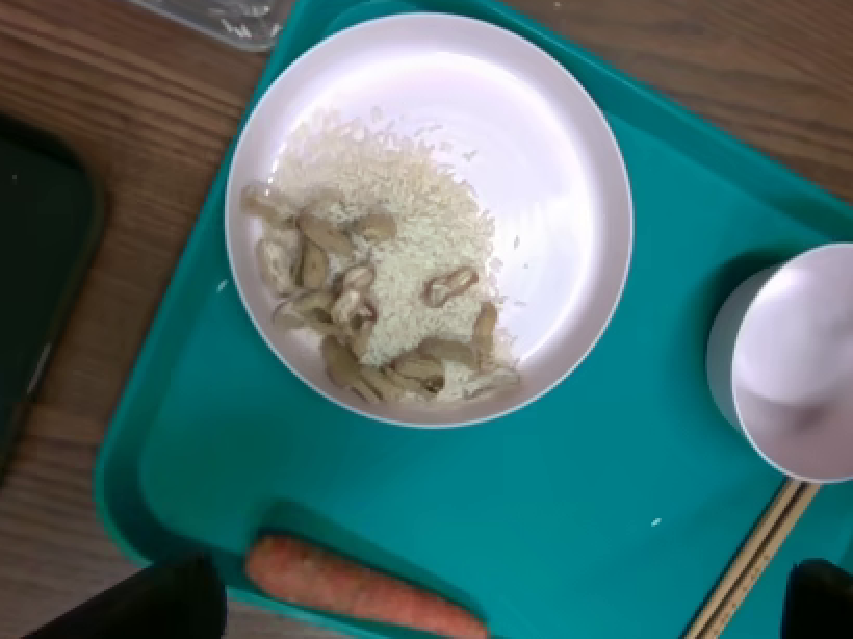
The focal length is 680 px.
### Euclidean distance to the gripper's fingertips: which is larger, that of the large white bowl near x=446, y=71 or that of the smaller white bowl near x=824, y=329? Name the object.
the smaller white bowl

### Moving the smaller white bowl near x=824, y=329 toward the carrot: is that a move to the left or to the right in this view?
left

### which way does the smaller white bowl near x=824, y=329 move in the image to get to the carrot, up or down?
down

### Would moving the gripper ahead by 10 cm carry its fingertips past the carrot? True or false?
false

